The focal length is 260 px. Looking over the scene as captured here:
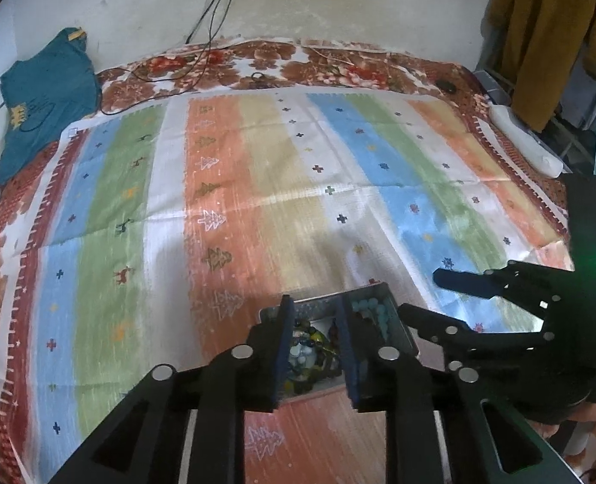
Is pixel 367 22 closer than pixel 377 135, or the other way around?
pixel 377 135

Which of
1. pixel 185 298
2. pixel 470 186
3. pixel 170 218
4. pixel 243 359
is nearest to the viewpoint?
pixel 243 359

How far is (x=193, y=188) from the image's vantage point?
0.406 m

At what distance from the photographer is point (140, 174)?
16.13 inches

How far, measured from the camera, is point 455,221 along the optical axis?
429 mm

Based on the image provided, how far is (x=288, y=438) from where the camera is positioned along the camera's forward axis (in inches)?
8.48

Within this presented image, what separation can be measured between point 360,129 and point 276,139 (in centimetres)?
20.7

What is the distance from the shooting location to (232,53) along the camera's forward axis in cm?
72.1

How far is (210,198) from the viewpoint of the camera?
0.396 meters

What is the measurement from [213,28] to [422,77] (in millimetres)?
823

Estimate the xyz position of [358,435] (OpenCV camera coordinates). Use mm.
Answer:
(60, 205, 218)

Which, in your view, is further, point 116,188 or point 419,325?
point 116,188

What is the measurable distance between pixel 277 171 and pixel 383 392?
416mm

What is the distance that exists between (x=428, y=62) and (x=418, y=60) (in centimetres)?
5.2

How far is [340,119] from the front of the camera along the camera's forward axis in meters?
0.582

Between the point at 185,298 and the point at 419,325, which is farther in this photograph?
the point at 185,298

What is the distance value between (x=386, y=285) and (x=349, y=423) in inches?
6.21

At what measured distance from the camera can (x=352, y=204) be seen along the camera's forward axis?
41.7 cm

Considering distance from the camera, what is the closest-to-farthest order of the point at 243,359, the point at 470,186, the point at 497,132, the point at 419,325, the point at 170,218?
the point at 243,359, the point at 419,325, the point at 170,218, the point at 470,186, the point at 497,132

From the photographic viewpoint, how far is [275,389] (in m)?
0.070

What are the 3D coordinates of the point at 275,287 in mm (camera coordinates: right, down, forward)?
(-29, 57, 326)

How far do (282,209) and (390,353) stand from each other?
1.100ft

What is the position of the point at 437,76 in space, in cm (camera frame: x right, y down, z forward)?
(57.9, -70.7, 83.9)
